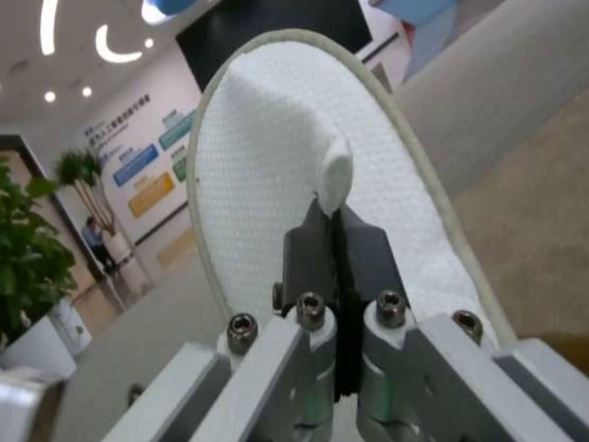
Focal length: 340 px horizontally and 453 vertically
1. Who's closer to the camera, the point at [586, 314] or the point at [549, 164]?
the point at [586, 314]
2. Who's closer to the camera, the point at [553, 92] or the point at [550, 206]?
the point at [550, 206]
3. Who's closer to the camera, the point at [28, 351] or the point at [511, 295]?
the point at [511, 295]
4. The point at [558, 327] — depth? Give it in cm.
62.4 cm
